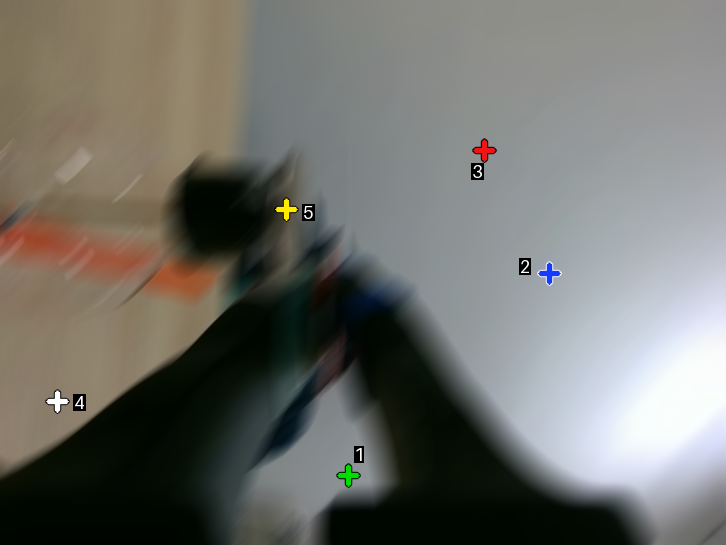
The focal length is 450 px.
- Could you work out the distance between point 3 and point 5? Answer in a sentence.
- The segment joining point 3 and point 5 has a length of 899 mm.
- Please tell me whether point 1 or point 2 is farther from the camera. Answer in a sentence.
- Between point 1 and point 2, the more distant from the lens is point 1.
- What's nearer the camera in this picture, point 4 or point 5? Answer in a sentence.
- Of point 4 and point 5, the lower depth value goes to point 5.
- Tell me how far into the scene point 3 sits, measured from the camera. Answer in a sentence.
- In this image, the depth of point 3 is roughly 983 mm.
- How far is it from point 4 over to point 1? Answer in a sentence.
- A straight line from point 4 to point 1 would be 1671 mm long.
